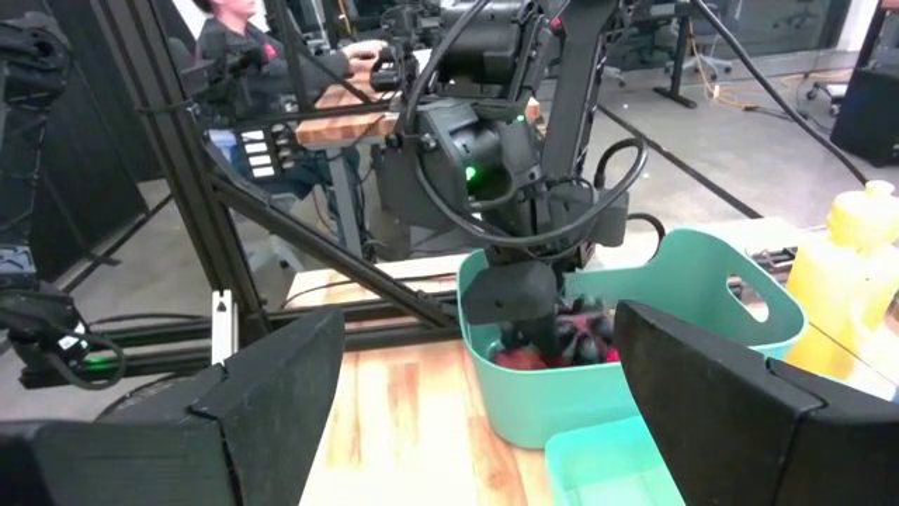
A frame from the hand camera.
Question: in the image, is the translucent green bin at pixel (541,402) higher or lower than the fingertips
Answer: Lower

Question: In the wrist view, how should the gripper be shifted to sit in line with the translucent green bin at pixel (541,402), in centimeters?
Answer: 6.3cm to the right, then 17.9cm down

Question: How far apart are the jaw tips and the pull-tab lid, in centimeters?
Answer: 40.6cm

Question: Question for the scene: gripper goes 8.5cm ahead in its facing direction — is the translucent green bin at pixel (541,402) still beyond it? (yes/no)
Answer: Yes

